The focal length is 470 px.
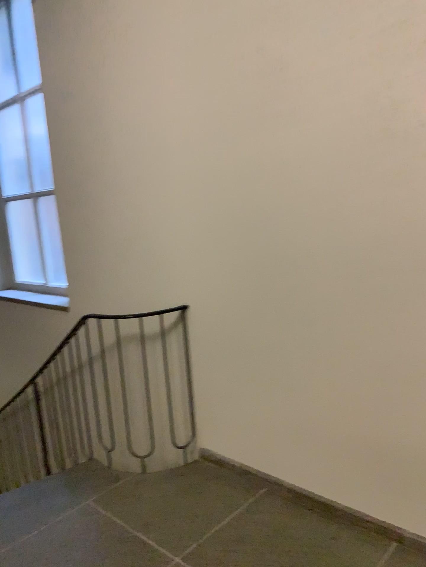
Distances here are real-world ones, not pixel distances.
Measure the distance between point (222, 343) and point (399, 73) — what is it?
1513mm

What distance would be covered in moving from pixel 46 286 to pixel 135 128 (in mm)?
2096

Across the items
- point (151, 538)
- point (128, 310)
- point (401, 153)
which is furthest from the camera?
point (128, 310)

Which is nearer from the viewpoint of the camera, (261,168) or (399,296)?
(399,296)

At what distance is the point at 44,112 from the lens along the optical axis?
3424mm

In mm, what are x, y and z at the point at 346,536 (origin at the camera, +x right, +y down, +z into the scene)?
(575, 1112, 2021)

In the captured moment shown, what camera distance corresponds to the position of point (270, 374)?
2.33 m

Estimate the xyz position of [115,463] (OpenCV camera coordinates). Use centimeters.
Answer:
(-72, 139, 352)

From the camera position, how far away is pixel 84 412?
3.58 meters

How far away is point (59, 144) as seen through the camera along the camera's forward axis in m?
3.34

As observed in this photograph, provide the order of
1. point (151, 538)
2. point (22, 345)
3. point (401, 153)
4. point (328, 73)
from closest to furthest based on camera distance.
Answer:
point (401, 153)
point (328, 73)
point (151, 538)
point (22, 345)

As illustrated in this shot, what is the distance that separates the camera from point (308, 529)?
6.82ft

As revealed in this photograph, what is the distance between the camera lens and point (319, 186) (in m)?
1.98

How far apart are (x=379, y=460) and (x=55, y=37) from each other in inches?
126

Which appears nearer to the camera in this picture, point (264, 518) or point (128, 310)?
point (264, 518)

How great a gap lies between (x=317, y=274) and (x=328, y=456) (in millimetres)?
843

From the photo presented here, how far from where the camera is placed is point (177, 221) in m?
2.62

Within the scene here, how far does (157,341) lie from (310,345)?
1.15 m

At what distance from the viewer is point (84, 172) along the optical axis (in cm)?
318

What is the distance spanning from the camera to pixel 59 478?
104 inches

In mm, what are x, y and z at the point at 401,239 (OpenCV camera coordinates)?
(713, -143, 1771)

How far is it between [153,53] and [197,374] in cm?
179

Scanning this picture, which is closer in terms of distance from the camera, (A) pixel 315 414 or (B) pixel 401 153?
(B) pixel 401 153
